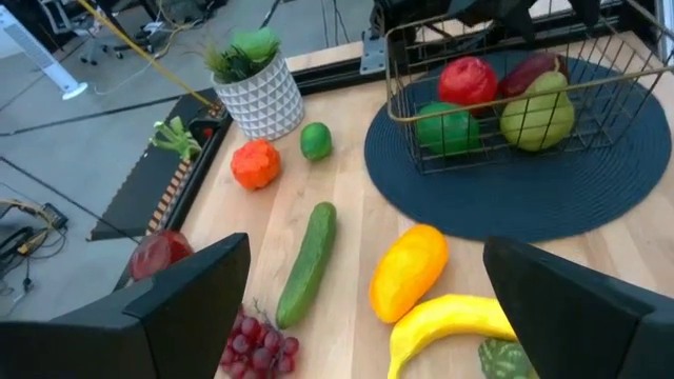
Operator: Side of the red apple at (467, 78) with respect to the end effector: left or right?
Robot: Easy: right.
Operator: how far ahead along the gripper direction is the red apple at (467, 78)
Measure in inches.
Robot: 15.1 in or so.
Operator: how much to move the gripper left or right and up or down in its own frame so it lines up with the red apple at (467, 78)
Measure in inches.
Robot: The gripper should go 6.2 in to the right and 1.7 in up.
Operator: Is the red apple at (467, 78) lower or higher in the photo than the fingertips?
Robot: In the photo, the red apple at (467, 78) appears higher than the fingertips.
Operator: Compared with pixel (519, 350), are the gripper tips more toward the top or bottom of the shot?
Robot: The gripper tips are closer to the top edge than pixel (519, 350).
